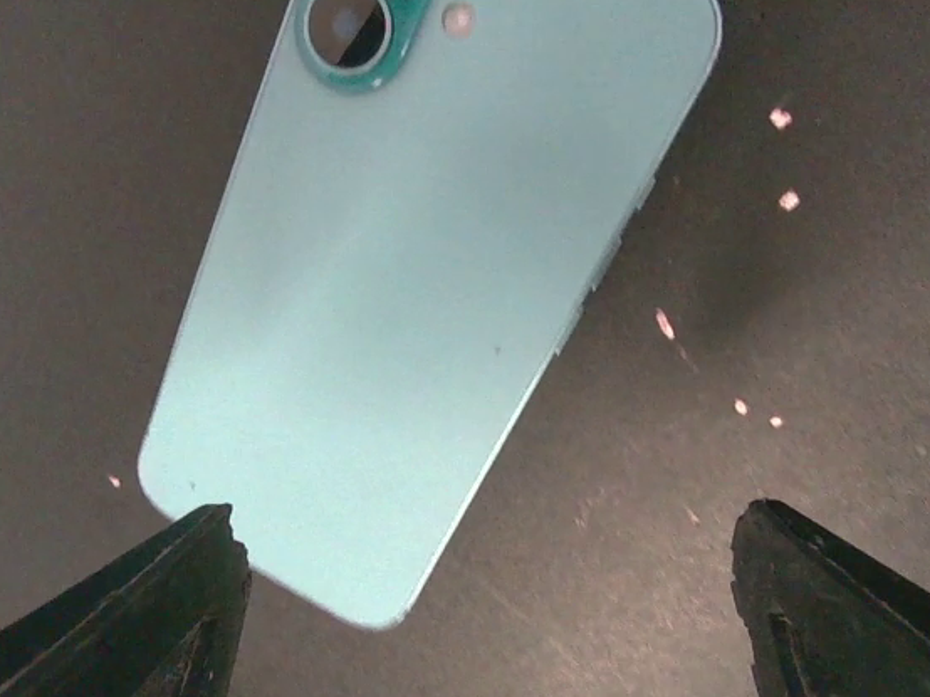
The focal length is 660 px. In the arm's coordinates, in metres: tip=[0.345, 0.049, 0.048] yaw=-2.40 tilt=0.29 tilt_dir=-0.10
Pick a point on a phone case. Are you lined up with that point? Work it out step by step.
Phone case: at (417, 232)
Where the gripper would land: (528, 427)
Offset right in the picture: about -0.020 m
Offset up in the picture: about 0.040 m
Picture right, in the arm's axes = (cos(yaw), sin(yaw)) = (cos(-2.40), sin(-2.40)) = (-0.737, -0.675)
Picture up, in the arm's axes = (-sin(yaw), cos(yaw)) = (0.675, -0.737)
Move = offset right * picture right + offset up * picture up = -0.020 * (-0.737, -0.675) + 0.040 * (0.675, -0.737) = (0.042, -0.016) m
Target = tip + move = (0.345, 0.049) + (0.042, -0.016) = (0.387, 0.033) m
Length of the move = sqrt(0.042^2 + (-0.016)^2) = 0.045 m
Lined up (within 0.02 m)? 0.045 >= 0.02, so no
